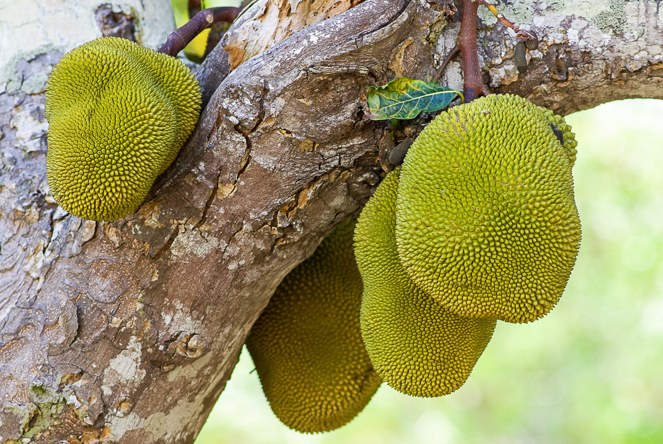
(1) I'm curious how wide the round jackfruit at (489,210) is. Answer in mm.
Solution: 251mm
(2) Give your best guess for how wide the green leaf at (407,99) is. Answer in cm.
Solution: 5.2cm
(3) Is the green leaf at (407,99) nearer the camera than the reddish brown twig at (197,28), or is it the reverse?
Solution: the green leaf
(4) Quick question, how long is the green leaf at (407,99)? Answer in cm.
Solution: 11.7cm
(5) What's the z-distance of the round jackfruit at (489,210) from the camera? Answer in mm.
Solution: 750mm
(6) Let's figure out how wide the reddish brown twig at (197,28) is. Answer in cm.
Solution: 2.3cm
